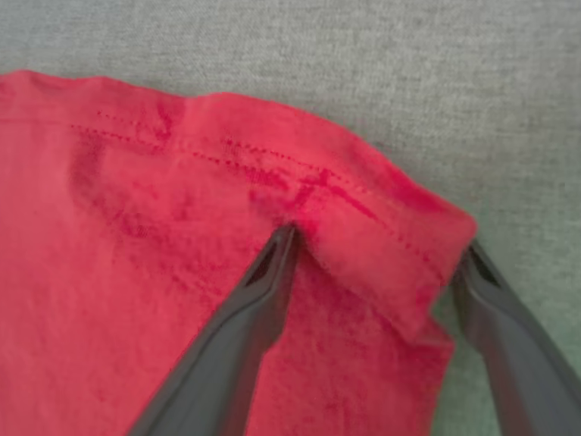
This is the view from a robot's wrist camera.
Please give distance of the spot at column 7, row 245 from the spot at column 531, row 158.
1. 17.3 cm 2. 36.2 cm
1
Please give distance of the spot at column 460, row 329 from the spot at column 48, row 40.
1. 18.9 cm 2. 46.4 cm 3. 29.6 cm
1
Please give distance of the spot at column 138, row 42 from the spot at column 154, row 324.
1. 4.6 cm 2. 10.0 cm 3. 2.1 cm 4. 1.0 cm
2
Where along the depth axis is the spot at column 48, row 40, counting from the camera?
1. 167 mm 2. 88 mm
1
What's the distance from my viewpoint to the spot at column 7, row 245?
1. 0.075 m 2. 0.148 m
2
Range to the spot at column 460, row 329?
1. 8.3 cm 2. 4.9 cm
1
